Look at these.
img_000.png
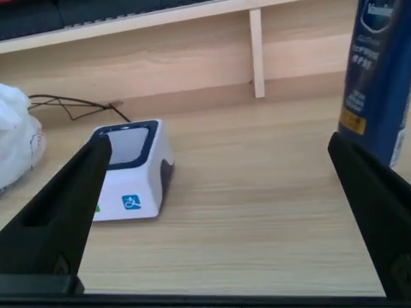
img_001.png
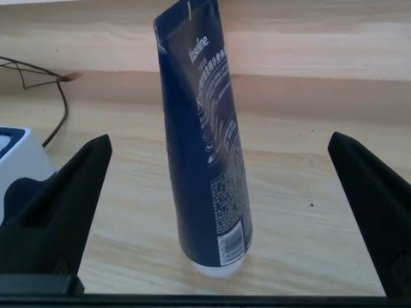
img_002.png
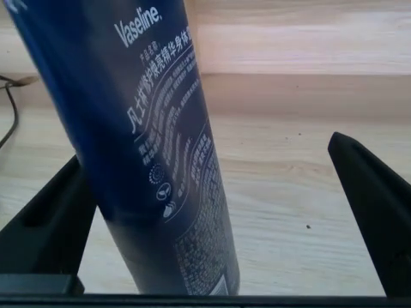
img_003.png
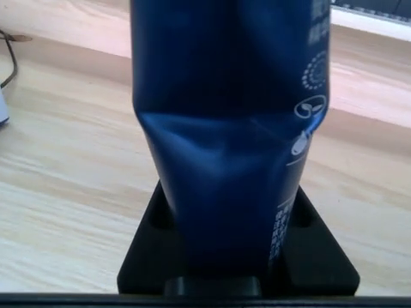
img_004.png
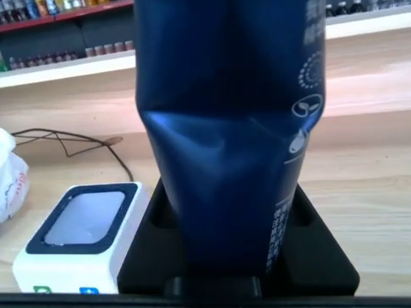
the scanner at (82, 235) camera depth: 24.1 cm
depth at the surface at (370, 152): 37.9 cm
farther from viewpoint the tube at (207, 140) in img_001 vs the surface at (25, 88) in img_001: the surface at (25, 88) in img_001
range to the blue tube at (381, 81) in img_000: 22.5 cm
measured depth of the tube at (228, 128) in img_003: 5.1 cm
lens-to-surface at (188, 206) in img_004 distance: 6.1 cm
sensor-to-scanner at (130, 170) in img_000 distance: 26.7 cm
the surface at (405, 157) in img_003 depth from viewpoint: 40.4 cm
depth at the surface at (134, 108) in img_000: 58.5 cm
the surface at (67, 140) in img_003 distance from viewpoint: 31.0 cm
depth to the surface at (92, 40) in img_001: 54.1 cm
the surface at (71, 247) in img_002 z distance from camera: 8.4 cm
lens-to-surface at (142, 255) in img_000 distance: 25.3 cm
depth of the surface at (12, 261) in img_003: 19.2 cm
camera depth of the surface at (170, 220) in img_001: 26.2 cm
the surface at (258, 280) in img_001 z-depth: 20.9 cm
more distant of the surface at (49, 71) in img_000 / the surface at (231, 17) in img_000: the surface at (49, 71) in img_000
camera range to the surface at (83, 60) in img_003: 49.9 cm
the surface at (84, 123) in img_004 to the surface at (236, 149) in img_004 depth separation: 57.5 cm
